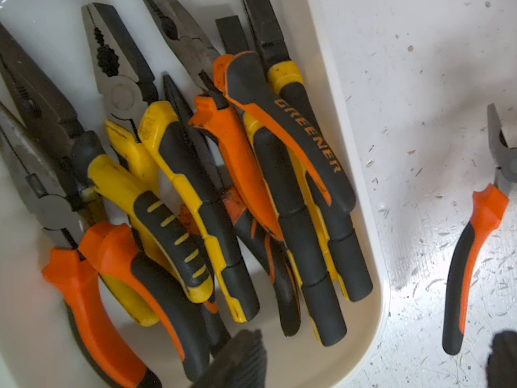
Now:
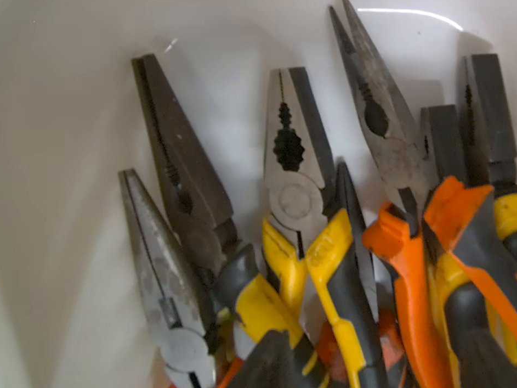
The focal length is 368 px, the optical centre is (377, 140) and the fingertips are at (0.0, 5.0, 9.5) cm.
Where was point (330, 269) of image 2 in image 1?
[157, 138]
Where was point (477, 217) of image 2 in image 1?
[233, 64]
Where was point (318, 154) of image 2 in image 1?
[130, 59]
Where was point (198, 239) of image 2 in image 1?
[51, 134]
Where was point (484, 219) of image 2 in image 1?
[243, 68]
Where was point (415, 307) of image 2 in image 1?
[236, 159]
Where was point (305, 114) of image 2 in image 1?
[113, 33]
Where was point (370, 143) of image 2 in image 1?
[173, 49]
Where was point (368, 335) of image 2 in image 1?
[202, 184]
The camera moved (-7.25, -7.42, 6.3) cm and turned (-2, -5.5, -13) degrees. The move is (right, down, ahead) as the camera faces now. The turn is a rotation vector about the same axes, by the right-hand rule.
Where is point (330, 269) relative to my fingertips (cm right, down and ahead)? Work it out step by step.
In image 1: (157, 138)
Lens distortion: small
Corrected for the turn = (157, 138) rotated by (2, 5.5, 13) degrees = (209, 82)
Shift in y = 82 − 269 = -187 px
Pixels from centre = 82 − 140 = -58 px
Depth = (focal length × move down − pixels from centre × move ahead) / shift = (368 × (-7.42) − (-58) × 6.3) / (-187) = (-2730.56 − (-365.4)) / (-187) = -2365.16 / (-187) = 12.6 cm
Right of the camera ≈ -1.6 cm
Down from the camera ≈ 4.1 cm
Offset = (right, down, depth) − fingertips = (-1.6, 4.1, 12.6) − (0.0, 5.0, 9.5) = (-1.6, -0.9, 3.1) cm
Between the fingers? no
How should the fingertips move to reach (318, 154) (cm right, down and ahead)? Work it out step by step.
In image 1: (130, 59)
Lens distortion: small
Corrected for the turn = (130, 59) rotated by (2, 5.5, 13) degrees = (200, 3)
Shift in y = 3 − 154 = -151 px
Pixels from centre = 3 − 140 = -137 px
Depth = (focal length × move down − pixels from centre × move ahead) / shift = (368 × (-7.42) − (-137) × 6.3) / (-151) = (-2730.56 − (-863.1)) / (-151) = -1867.46 / (-151) = 12.4 cm
Right of the camera = (x − centre x) × depth / focal length = (318 − 377) × 12.4 / 368 = -2.0 cm
Down from the camera = (y − centre y) × depth / focal length = (154 − 140) × 12.4 / 368 = 0.5 cm
Offset = (right, down, depth) − fingertips = (-2.0, 0.5, 12.4) − (0.0, 5.0, 9.5) = (-2.0, -4.5, 2.9) cm
Between the fingers? no
